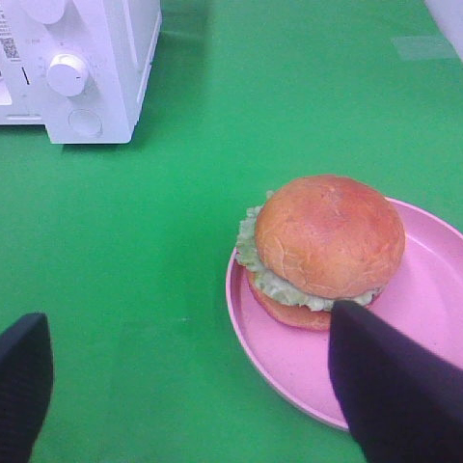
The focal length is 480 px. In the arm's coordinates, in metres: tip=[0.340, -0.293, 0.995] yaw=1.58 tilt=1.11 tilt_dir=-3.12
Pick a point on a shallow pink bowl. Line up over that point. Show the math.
Shallow pink bowl: at (451, 290)
Going straight down, the gripper lands: below the picture
Offset right in the picture ≈ 0.217 m
Offset up in the picture ≈ 0.160 m
Picture right, in the arm's axes = (cos(yaw), sin(yaw)) = (cos(1.58), sin(1.58)) = (-0.009, 1.000)
Picture up, in the arm's axes = (-sin(yaw), cos(yaw)) = (-1.000, -0.009)
Move = offset right · picture right + offset up · picture up = 0.217 · (-0.009, 1.000) + 0.160 · (-1.000, -0.009) = (-0.162, 0.216) m
Goal = tip + move = (0.340, -0.293) + (-0.162, 0.216) = (0.178, -0.077) m
Length of the move = √((-0.162)² + 0.216²) = 0.270 m
Already lined up (within 0.02 m)? 0.270 ≥ 0.02, so no
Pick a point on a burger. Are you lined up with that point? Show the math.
Burger: at (326, 236)
Going straight down, the gripper lands: below the picture
Offset right in the picture ≈ 0.098 m
Offset up in the picture ≈ 0.151 m
Picture right, in the arm's axes = (cos(yaw), sin(yaw)) = (cos(1.58), sin(1.58)) = (-0.009, 1.000)
Picture up, in the arm's axes = (-sin(yaw), cos(yaw)) = (-1.000, -0.009)
Move = offset right · picture right + offset up · picture up = 0.098 · (-0.009, 1.000) + 0.151 · (-1.000, -0.009) = (-0.152, 0.097) m
Goal = tip + move = (0.340, -0.293) + (-0.152, 0.097) = (0.188, -0.196) m
Length of the move = √((-0.152)² + 0.097²) = 0.180 m
Lined up (within 0.02 m)? 0.180 ≥ 0.02, so no
